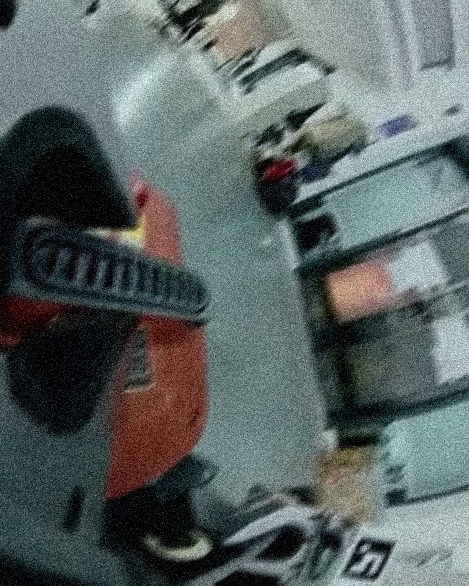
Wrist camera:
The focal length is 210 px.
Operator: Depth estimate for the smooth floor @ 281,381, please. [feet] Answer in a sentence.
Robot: I'd say 4.6 ft.
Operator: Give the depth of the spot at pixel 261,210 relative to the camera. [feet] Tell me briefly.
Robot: Looks like 7.2 ft.
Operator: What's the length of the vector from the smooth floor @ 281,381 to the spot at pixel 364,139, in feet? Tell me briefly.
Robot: roughly 8.7 ft
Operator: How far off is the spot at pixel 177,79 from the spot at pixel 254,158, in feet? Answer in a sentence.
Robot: I'd say 5.5 ft.
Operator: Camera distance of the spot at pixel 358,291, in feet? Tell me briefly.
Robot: 6.8 ft.
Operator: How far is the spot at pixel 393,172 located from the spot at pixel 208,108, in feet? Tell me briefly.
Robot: roughly 8.1 ft
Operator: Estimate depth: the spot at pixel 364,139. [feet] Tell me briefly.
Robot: Estimated at 5.9 ft.
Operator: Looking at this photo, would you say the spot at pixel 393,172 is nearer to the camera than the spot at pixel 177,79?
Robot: no
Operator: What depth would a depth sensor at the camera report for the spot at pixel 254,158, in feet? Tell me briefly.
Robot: About 9.2 ft.
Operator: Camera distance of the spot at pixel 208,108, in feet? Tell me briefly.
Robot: 5.9 ft or so.
